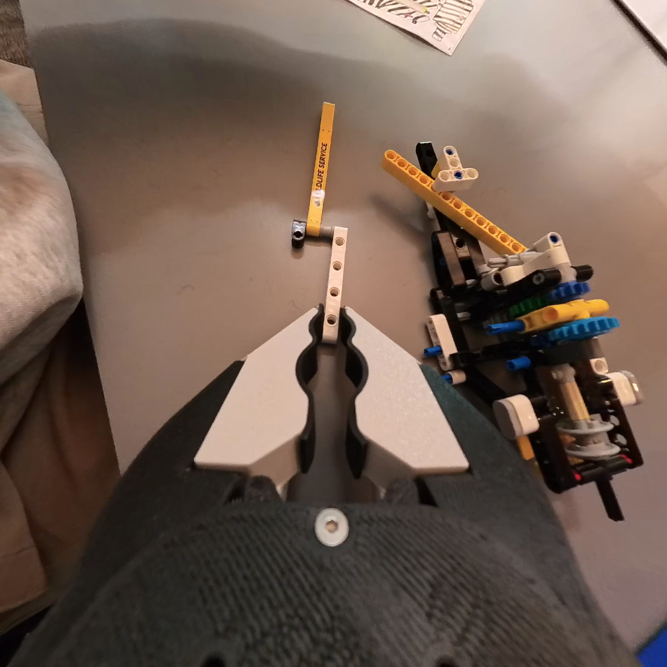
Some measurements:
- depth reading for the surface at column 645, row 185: 22 cm
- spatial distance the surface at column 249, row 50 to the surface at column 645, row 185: 32 cm
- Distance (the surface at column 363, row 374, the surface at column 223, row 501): 5 cm
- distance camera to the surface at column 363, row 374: 9 cm
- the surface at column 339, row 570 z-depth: 4 cm
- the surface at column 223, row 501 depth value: 6 cm
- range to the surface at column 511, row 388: 16 cm
